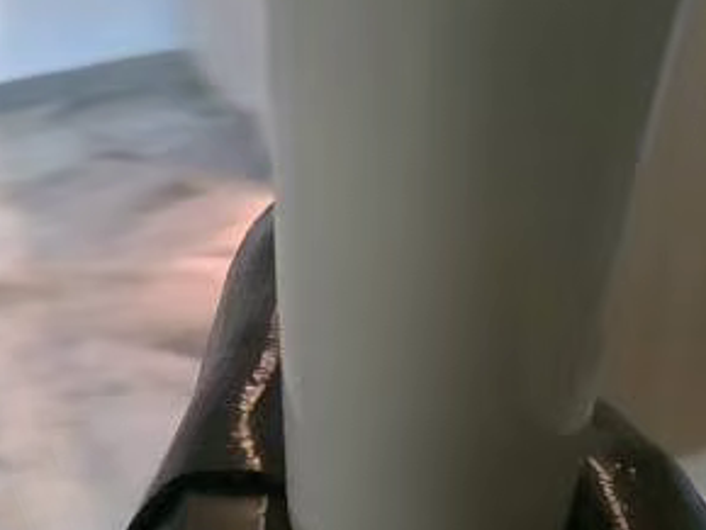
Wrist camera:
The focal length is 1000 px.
What's the distance to the point at 298,363 from the camera position? 6.1 cm.
What's the distance to the point at 573,506 from the camera position? 7.0 cm.
What's the distance to the point at 217,489 from the camera position? 6.7 cm.
What's the distance to the point at 512,3 from the camera position? 6.1 cm.
